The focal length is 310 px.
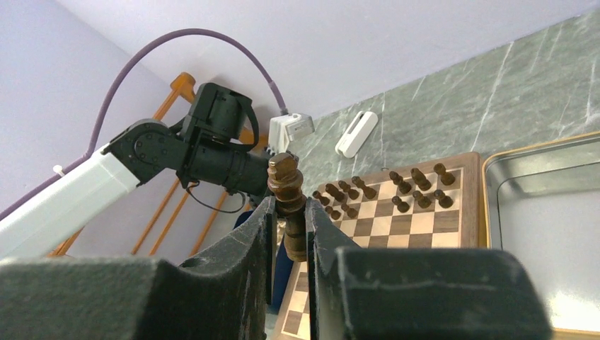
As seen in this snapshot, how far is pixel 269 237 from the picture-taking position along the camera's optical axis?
0.11 m

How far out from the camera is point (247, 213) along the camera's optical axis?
67.4 centimetres

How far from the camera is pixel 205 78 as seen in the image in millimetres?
821

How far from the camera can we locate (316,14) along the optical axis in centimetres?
57.1

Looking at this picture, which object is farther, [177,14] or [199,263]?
[177,14]

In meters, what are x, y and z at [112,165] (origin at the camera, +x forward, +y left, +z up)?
(0.340, 0.215, 0.003)

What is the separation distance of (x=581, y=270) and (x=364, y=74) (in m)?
0.49

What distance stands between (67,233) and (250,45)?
20.00 inches

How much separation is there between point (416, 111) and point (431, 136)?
0.258 feet

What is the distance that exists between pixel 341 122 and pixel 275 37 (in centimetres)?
23.6

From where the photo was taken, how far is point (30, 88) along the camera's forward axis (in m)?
0.68

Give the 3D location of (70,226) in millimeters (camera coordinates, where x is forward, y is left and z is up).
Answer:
(333, 258, -63)

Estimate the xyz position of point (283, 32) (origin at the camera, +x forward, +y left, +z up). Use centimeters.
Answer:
(62.7, 4.5, 27.8)

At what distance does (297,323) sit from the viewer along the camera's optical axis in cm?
44.1

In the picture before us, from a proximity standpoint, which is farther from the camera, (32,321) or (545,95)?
(545,95)

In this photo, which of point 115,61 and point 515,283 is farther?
point 115,61

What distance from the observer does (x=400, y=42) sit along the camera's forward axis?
0.57m

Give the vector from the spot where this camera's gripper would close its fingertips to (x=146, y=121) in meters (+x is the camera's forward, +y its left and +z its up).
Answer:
(0.207, 0.179, 0.073)

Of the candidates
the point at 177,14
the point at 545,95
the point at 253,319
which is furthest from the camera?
the point at 177,14

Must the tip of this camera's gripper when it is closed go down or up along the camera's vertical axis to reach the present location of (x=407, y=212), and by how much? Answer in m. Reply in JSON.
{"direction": "down", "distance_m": 0.042}

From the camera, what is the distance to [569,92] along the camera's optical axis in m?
0.38

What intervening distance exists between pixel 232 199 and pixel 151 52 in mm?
443

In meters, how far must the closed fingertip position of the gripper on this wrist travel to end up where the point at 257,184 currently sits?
0.29

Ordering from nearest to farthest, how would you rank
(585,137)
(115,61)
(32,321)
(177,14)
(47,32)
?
(32,321)
(585,137)
(177,14)
(47,32)
(115,61)

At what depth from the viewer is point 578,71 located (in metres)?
0.39

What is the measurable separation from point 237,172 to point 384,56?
384 millimetres

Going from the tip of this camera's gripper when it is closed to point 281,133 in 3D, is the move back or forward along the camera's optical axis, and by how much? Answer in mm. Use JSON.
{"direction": "forward", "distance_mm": 264}
